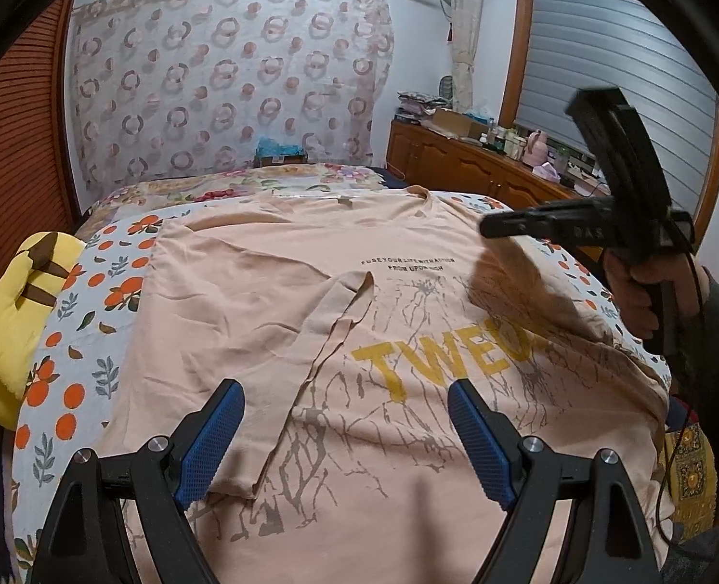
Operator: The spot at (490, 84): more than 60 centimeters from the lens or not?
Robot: yes
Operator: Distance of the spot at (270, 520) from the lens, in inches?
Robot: 4.0 inches
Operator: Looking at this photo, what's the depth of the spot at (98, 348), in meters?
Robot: 0.149 meters
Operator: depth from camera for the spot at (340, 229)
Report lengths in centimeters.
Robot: 31.0 centimeters
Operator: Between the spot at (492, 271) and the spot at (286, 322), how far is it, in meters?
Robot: 0.216 meters
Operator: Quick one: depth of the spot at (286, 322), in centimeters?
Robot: 19.3 centimeters
